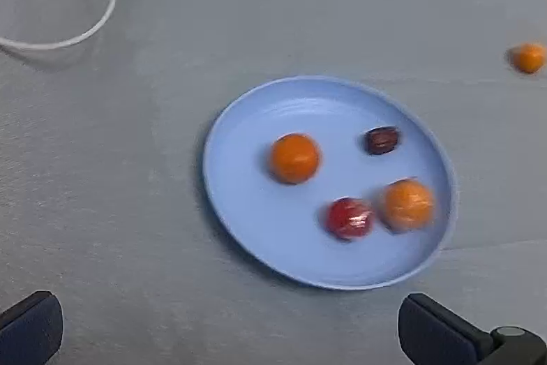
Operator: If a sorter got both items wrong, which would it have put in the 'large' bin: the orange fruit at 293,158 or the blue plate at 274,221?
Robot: the orange fruit
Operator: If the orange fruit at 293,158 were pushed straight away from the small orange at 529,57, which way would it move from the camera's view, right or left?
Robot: left
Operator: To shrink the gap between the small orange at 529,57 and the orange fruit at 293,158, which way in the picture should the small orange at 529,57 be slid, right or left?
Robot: left
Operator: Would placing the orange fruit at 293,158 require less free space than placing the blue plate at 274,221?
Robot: yes
